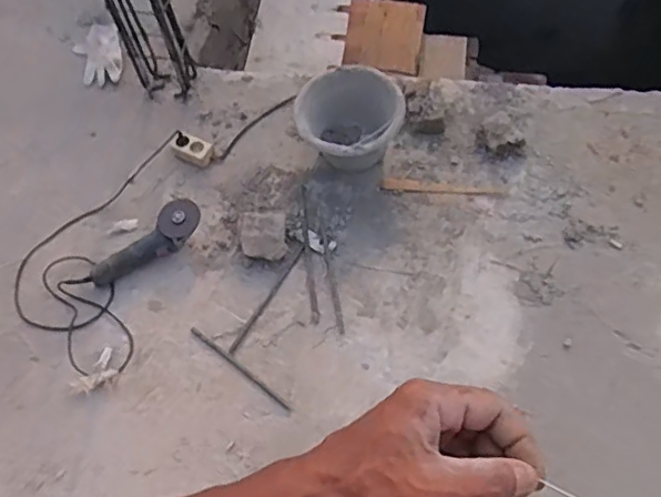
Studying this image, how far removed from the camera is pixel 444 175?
1622mm

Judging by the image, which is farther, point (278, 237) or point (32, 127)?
point (32, 127)

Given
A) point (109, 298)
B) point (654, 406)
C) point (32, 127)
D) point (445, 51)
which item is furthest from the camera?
point (445, 51)

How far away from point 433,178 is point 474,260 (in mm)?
236

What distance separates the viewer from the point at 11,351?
1490 millimetres

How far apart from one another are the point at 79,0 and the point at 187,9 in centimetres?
33.2

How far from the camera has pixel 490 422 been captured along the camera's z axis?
15.40 inches

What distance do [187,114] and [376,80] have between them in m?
0.524

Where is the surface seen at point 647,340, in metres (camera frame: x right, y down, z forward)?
(0.680, 0.197, 1.416)

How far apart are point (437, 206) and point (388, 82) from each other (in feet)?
1.051

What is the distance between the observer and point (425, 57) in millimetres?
2380

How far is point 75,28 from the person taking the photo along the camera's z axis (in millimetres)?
1829

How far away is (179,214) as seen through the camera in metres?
1.512

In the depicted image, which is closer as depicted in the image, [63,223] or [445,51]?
[63,223]

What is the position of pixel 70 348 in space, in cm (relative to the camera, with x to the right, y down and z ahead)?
(-58.2, 22.5, 147.6)

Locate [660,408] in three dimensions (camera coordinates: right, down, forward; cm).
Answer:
(67.7, 32.9, 135.2)

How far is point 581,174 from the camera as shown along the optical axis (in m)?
1.598

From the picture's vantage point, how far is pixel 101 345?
4.866 ft

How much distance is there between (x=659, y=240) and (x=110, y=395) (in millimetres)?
1288

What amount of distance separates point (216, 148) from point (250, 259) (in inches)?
12.89

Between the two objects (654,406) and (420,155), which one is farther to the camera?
(420,155)

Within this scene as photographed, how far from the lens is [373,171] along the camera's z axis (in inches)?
64.45

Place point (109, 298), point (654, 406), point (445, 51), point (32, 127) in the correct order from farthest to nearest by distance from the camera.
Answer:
point (445, 51) → point (32, 127) → point (109, 298) → point (654, 406)
